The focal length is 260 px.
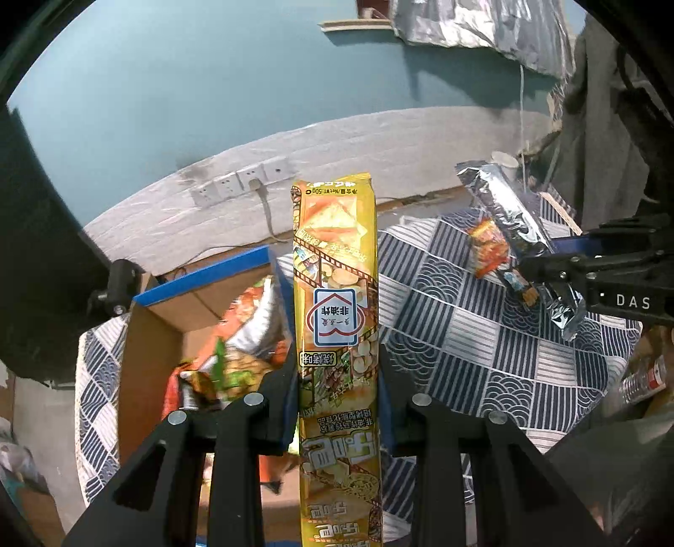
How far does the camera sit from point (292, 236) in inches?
38.71

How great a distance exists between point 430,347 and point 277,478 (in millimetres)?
238

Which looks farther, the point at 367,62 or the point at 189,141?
the point at 189,141

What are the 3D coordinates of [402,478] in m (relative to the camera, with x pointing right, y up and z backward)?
(0.071, -0.206, -0.210)

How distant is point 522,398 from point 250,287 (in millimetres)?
388

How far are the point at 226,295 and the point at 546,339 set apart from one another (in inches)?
18.58

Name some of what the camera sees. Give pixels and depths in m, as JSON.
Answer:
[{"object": "long yellow cracker pack", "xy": [337, 319], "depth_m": 0.103}, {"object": "cardboard box", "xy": [152, 332], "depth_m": 0.303}]

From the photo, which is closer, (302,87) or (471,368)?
(471,368)

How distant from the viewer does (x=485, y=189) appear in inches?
6.11

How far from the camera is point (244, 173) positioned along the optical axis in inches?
28.86

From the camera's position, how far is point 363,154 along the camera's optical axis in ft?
2.601

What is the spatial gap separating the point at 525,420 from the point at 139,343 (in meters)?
0.508

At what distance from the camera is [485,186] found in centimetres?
15.5

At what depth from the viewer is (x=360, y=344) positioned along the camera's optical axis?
101mm

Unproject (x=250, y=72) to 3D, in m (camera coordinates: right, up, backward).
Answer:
(-0.228, 0.564, -0.490)

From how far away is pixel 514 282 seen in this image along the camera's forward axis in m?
0.329

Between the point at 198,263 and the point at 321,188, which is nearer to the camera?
the point at 321,188

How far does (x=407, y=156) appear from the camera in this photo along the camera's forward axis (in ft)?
2.735
